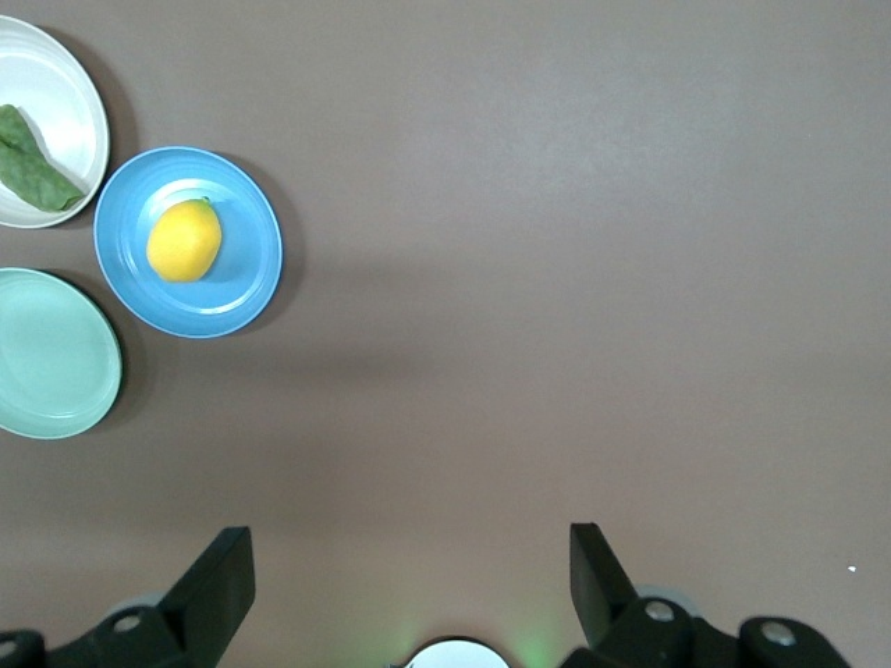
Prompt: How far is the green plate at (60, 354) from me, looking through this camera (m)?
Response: about 0.620 meters

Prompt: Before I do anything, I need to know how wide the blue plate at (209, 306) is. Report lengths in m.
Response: about 0.198 meters

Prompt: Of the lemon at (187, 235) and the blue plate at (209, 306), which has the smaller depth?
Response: the lemon

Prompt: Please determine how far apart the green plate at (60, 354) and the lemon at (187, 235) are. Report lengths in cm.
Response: about 25.0 centimeters

